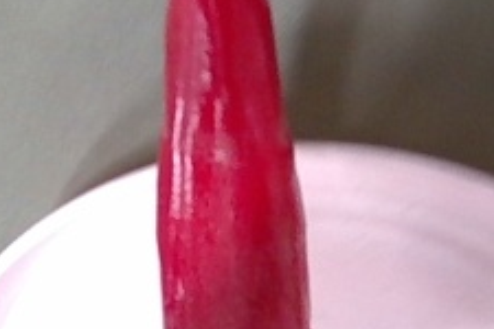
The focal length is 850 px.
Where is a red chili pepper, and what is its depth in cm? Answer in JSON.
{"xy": [231, 207], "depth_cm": 12.6}
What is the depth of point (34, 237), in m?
0.184
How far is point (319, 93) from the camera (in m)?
0.191
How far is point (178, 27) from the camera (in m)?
0.127
